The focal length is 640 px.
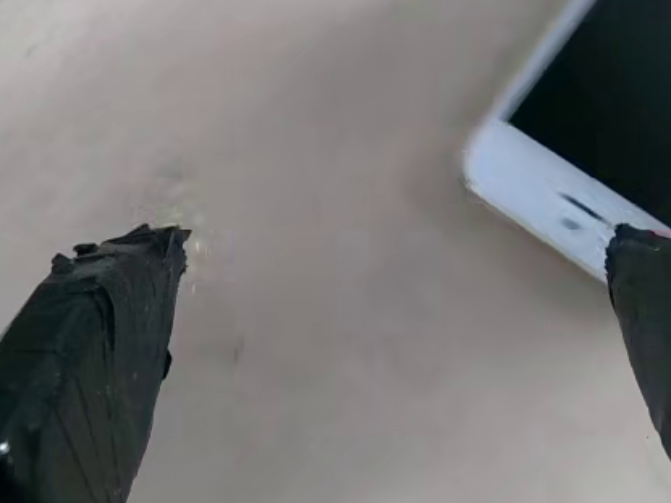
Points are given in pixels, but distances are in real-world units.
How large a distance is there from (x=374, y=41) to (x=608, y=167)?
5.9 cm

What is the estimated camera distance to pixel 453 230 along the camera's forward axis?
138mm

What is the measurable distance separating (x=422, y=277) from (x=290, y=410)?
4.0 cm

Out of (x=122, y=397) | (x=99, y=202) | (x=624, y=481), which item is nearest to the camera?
(x=122, y=397)

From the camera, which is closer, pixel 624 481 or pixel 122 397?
pixel 122 397

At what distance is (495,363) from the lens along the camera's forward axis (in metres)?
0.132

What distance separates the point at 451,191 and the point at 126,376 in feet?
0.274

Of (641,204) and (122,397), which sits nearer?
(122,397)

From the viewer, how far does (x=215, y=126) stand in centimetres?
15.3

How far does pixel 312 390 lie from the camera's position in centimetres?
13.9

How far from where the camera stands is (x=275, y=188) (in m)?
0.148

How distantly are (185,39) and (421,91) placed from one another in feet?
0.203

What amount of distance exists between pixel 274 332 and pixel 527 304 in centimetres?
5.4

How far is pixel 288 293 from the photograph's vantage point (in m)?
0.144

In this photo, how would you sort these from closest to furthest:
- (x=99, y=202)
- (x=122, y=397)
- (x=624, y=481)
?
(x=122, y=397), (x=624, y=481), (x=99, y=202)

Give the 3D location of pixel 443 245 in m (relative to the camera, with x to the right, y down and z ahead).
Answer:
(0.023, -0.002, 0.138)

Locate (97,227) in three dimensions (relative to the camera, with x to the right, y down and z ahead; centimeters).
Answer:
(-5.8, -0.6, 15.5)

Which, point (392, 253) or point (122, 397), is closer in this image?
point (122, 397)

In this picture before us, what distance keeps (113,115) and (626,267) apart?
124 mm

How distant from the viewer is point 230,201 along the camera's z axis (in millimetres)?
149

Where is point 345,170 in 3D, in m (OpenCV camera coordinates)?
(0.002, -0.019, 0.145)

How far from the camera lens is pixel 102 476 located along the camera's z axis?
0.237 feet

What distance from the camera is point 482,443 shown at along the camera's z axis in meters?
0.131
